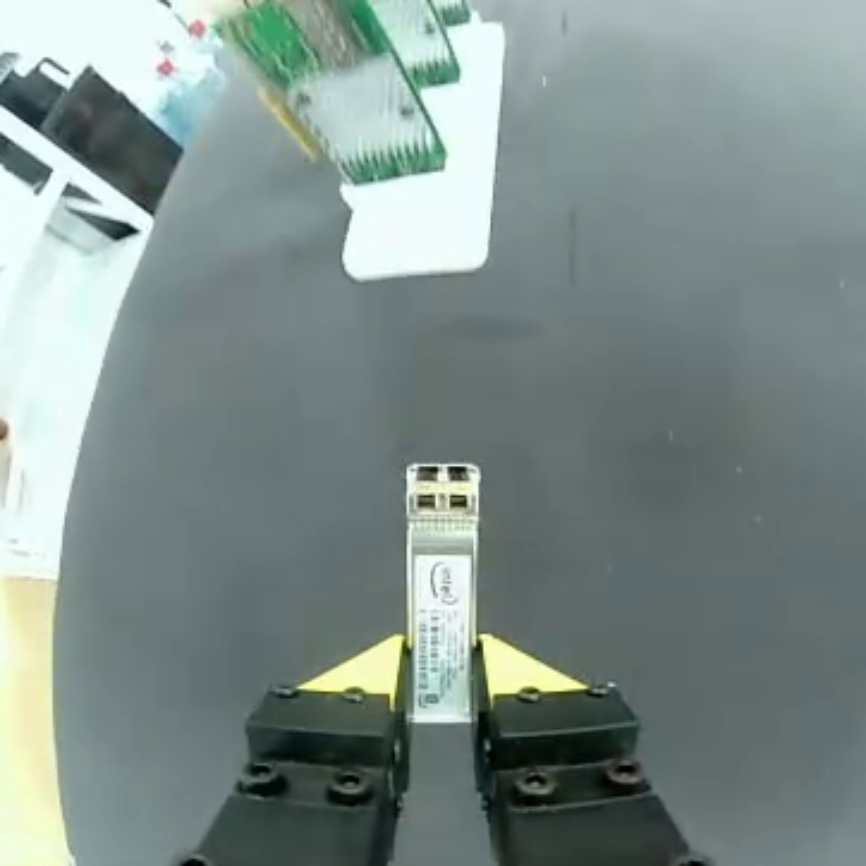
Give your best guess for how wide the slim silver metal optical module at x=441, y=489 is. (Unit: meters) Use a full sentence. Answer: The slim silver metal optical module at x=441, y=489 is roughly 0.015 m across.
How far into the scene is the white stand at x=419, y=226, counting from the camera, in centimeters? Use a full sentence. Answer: Along the camera's viewing axis, the white stand at x=419, y=226 is 25.2 cm out.
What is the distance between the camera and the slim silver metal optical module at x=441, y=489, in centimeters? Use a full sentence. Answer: The slim silver metal optical module at x=441, y=489 appears at a camera distance of 10.8 cm.
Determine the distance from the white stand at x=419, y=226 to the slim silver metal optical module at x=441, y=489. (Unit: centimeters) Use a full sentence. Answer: From the white stand at x=419, y=226 to the slim silver metal optical module at x=441, y=489 it is 19.4 cm.
